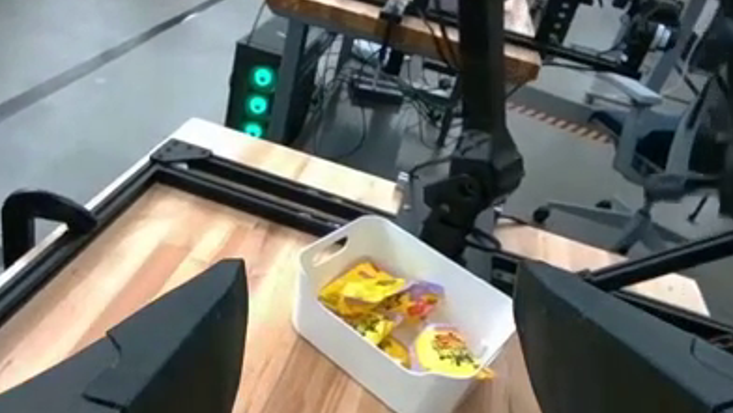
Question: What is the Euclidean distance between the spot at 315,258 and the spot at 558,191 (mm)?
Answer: 2355 millimetres

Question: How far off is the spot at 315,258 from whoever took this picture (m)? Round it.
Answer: 0.63 metres

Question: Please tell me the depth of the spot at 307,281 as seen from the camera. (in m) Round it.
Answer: 0.57 metres

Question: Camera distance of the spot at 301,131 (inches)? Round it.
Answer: 98 inches

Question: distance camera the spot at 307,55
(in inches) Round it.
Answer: 86 inches

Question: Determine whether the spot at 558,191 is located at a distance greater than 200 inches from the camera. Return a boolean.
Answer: false

